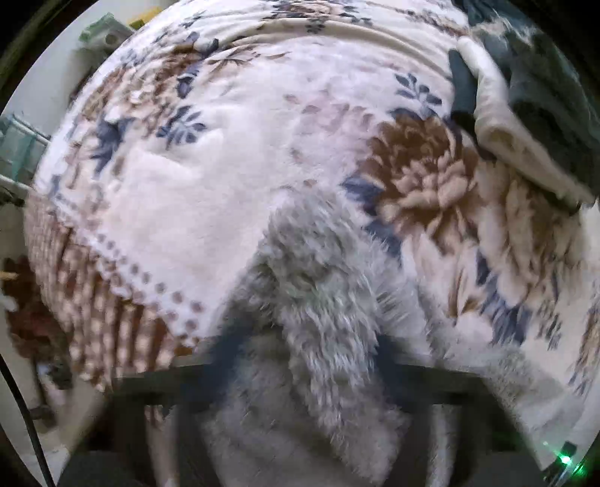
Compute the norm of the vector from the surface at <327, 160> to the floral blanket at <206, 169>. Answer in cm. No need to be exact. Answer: 13 centimetres.
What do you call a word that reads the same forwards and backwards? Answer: A palindrome
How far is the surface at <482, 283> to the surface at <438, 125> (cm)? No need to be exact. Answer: 20 centimetres.
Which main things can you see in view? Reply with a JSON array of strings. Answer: ["floral blanket", "grey fluffy fabric", "pile of dark and cream fabric", "gripper fingers", "green light"]
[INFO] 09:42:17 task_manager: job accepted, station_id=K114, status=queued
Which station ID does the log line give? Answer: K114
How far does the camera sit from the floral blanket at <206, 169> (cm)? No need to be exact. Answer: 23 centimetres.
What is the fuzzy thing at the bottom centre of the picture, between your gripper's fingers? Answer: A grey, fluffy piece of fabric
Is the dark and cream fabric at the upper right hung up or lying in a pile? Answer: It is lying in a pile.
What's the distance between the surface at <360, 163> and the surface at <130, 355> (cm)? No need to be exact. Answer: 34 centimetres.
